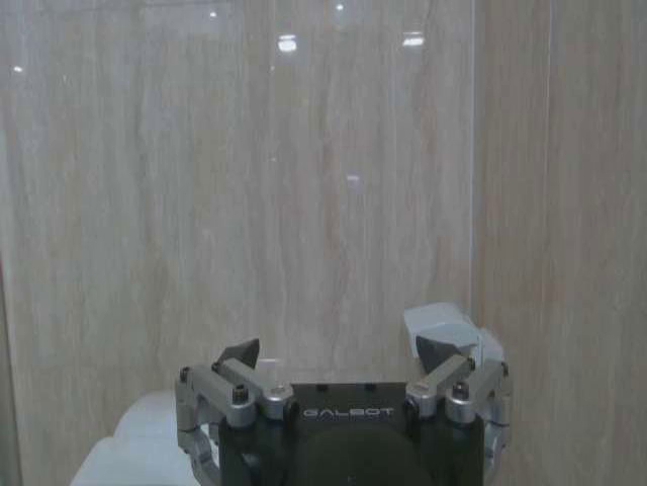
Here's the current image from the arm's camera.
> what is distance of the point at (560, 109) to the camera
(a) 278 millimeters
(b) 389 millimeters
b
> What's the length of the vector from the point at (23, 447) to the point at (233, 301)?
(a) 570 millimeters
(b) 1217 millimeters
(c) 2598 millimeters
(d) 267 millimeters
a
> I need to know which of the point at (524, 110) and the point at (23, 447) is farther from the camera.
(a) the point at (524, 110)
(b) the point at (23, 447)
b
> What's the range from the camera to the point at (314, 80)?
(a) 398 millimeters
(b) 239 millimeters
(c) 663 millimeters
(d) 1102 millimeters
c
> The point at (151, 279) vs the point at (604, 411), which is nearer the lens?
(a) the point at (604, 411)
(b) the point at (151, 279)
a
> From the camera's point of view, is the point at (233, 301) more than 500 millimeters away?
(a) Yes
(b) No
a
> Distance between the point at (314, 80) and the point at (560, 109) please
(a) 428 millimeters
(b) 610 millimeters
a
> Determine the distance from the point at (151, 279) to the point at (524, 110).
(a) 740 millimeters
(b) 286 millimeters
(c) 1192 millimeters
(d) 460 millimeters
a
